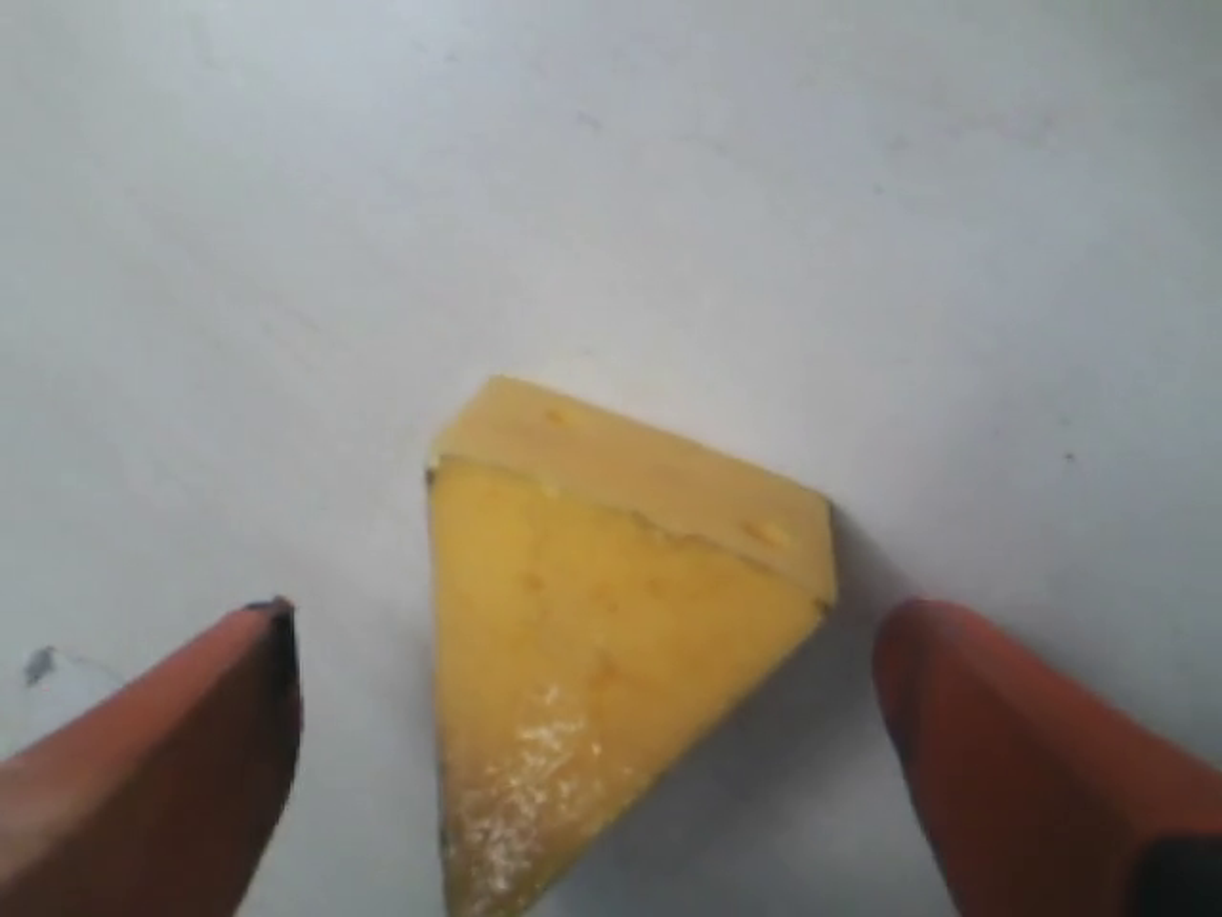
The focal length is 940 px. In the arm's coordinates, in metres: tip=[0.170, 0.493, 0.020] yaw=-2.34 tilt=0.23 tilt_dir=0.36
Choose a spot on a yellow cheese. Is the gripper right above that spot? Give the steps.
Yellow cheese: pixel (625, 572)
Spot straight below the gripper: (603, 670)
Error right in the picture ≈ 0.005 m
Error up in the picture ≈ 0.018 m
Picture right, in the arm's axes = (cos(yaw), sin(yaw)) = (cos(-2.34), sin(-2.34)) = (-0.696, -0.718)
Picture up, in the arm's axes = (-sin(yaw), cos(yaw)) = (0.718, -0.696)
Move = error right * picture right + error up * picture up = 0.005 * (-0.696, -0.718) + 0.018 * (0.718, -0.696) = (0.009, -0.016) m
Target = tip + move = (0.170, 0.493) + (0.009, -0.016) = (0.179, 0.477) m
Length of the move = sqrt(0.009^2 + (-0.016)^2) = 0.018 m
Lined up (within 0.02 m)? 0.018 < 0.02, so yes
